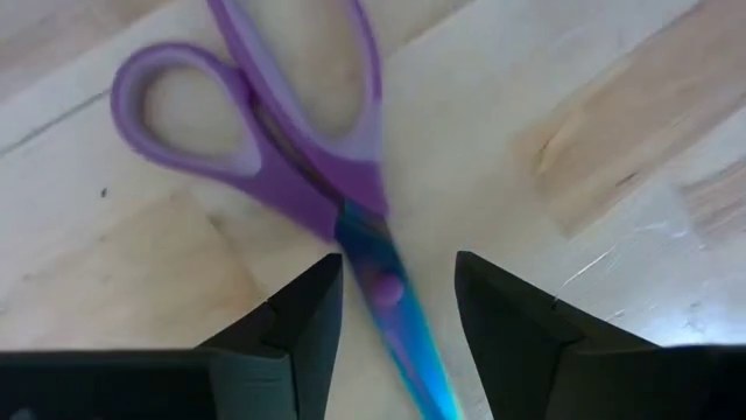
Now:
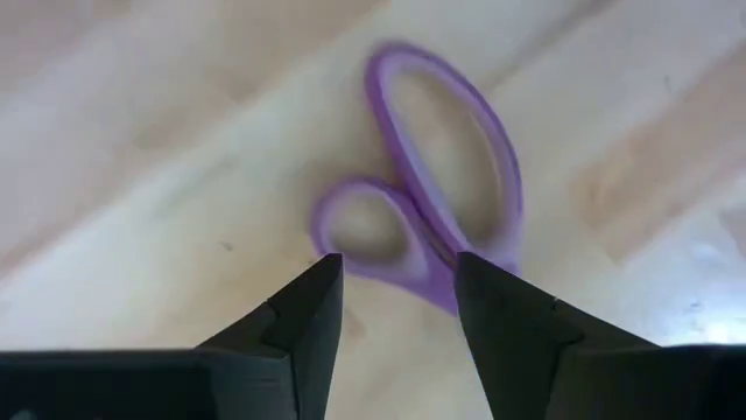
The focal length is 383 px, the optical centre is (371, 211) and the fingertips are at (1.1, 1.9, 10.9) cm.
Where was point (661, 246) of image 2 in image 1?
[615, 221]
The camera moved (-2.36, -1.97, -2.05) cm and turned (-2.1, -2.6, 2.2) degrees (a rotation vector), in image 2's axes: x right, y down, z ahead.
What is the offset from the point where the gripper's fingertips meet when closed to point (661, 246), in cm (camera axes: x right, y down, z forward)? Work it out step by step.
In image 1: (615, 221)
Lens distortion: small
Corrected for the turn = (615, 221) rotated by (2.1, 2.6, -2.2) degrees = (640, 197)
Shift in y = 197 - 246 = -49 px
Pixels from centre = 197 - 211 = -14 px
Depth = (focal length * move down - pixels from centre * move ahead) / shift = (383 * (-1.97) - (-14) * (-2.05)) / (-49) = (-754.51 - 28.7) / (-49) = -783.21 / (-49) = 16.0 cm
Right of the camera: about 12.3 cm
Down from the camera: about 1.5 cm
Offset = (right, down, depth) - fingertips = (12.3, 1.5, 16.0) - (1.1, 1.9, 10.9) = (11.2, -0.4, 5.1) cm
If I closed now, would that point be between the fingertips? no
